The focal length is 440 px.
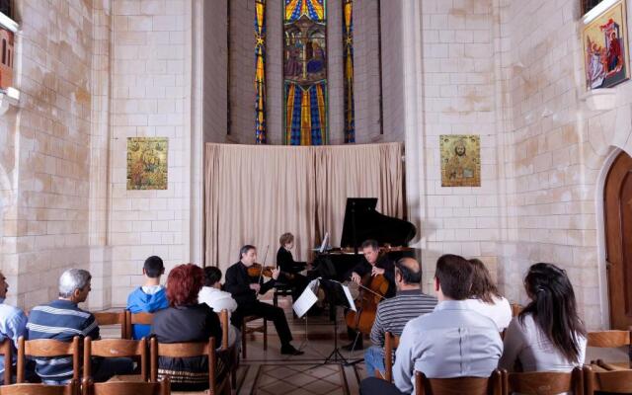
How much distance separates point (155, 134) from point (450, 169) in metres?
5.06

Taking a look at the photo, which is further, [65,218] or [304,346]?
[65,218]

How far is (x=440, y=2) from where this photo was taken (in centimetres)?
761

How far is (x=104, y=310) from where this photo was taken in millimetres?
6844

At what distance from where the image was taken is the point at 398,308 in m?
2.74

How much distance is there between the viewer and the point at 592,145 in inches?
207

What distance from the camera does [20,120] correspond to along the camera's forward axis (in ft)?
17.7

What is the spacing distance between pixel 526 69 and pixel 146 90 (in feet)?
20.3

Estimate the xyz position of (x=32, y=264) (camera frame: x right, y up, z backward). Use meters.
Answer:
(-3.59, -0.84, -5.52)

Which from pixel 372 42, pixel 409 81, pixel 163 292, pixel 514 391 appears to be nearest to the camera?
pixel 514 391

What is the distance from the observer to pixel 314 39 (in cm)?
1177

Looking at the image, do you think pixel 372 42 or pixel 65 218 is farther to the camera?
pixel 372 42

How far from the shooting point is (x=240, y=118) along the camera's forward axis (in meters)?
10.5

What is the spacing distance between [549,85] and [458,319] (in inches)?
206

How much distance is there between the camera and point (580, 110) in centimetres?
541

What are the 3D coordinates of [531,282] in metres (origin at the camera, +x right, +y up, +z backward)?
(1.09, -0.43, -2.21)

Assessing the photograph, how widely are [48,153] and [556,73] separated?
274 inches

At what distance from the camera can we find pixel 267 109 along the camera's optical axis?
1144cm

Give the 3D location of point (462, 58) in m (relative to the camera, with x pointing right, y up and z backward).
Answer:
(2.53, 2.39, -7.53)

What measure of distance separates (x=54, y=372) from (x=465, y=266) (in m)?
2.49

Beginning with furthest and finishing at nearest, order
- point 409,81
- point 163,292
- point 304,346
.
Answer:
point 409,81
point 304,346
point 163,292

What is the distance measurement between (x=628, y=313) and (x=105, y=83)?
319 inches

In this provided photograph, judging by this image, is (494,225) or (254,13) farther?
(254,13)
